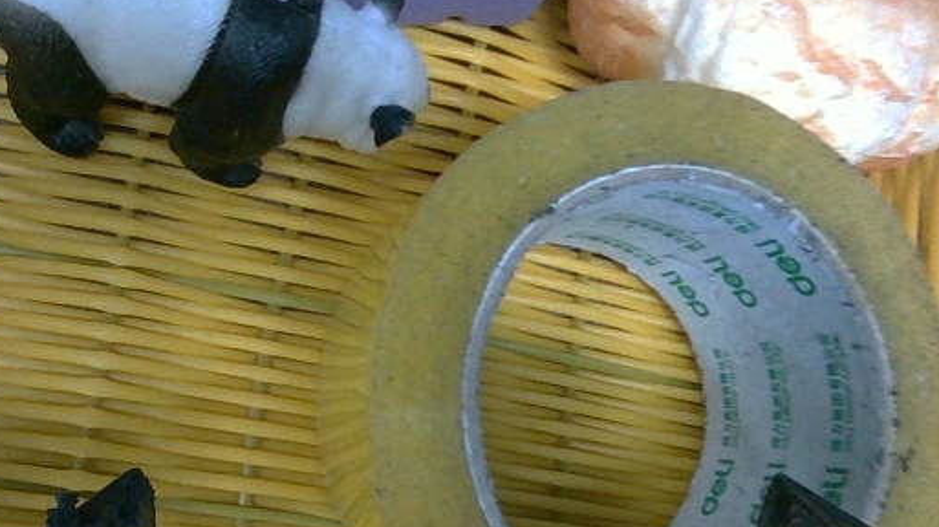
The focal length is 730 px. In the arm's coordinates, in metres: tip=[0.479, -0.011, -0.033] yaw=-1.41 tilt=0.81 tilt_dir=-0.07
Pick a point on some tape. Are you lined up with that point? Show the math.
Tape: pixel (780, 258)
Spot straight below the gripper: (446, 501)
Gap right in the picture ~ 0.066 m
Gap up in the picture ~ 0.046 m
Picture right, in the arm's axes = (cos(yaw), sin(yaw)) = (cos(-1.41), sin(-1.41)) = (0.160, -0.987)
Picture up, in the arm's axes = (-sin(yaw), cos(yaw)) = (0.987, 0.160)
Move = gap right * picture right + gap up * picture up = 0.066 * (0.160, -0.987) + 0.046 * (0.987, 0.160) = (0.056, -0.058) m
Target = tip + move = (0.479, -0.011) + (0.056, -0.058) = (0.535, -0.069) m
Length of the move = sqrt(0.056**2 + (-0.058)**2) = 0.081 m
Lined up (within 0.02 m)? 0.081 >= 0.02, so no
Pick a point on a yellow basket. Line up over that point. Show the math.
Yellow basket: pixel (85, 319)
Spot straight below the gripper: (446, 501)
Gap right in the picture ~ -0.059 m
Gap up in the picture ~ 0.036 m
Picture right, in the arm's axes = (cos(yaw), sin(yaw)) = (cos(-1.41), sin(-1.41)) = (0.160, -0.987)
Picture up, in the arm's axes = (-sin(yaw), cos(yaw)) = (0.987, 0.160)
Move = gap right * picture right + gap up * picture up = -0.059 * (0.160, -0.987) + 0.036 * (0.987, 0.160) = (0.026, 0.064) m
Target = tip + move = (0.479, -0.011) + (0.026, 0.064) = (0.505, 0.053) m
Length of the move = sqrt(0.026**2 + 0.064**2) = 0.069 m
Lined up before moving (within 0.02 m)? 0.069 >= 0.02, so no
